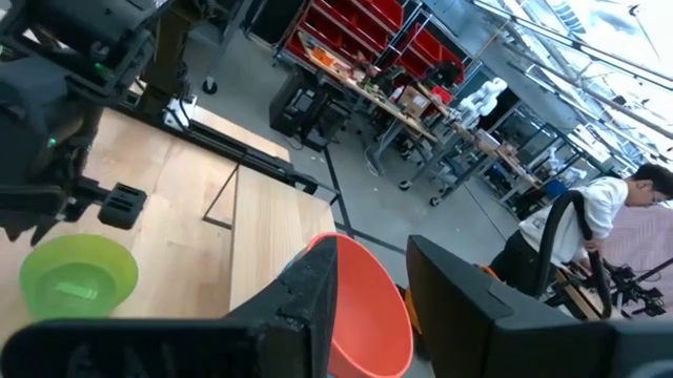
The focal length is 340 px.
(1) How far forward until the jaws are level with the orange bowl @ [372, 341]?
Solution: 6.9in
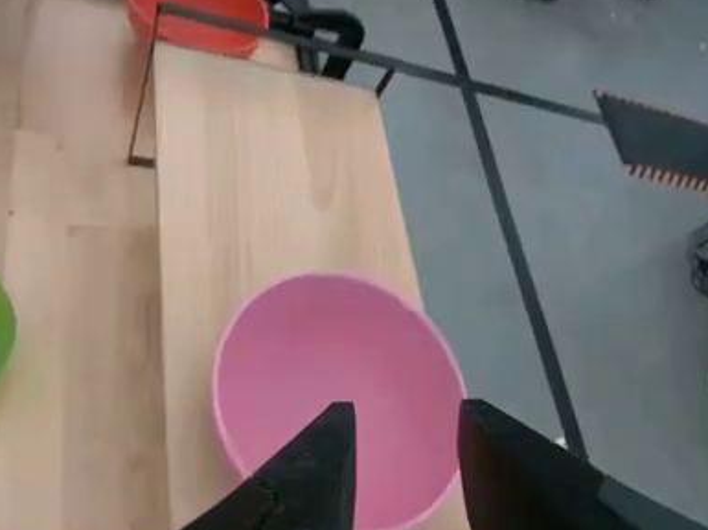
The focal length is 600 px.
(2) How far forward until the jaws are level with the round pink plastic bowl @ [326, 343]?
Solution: 9.8in
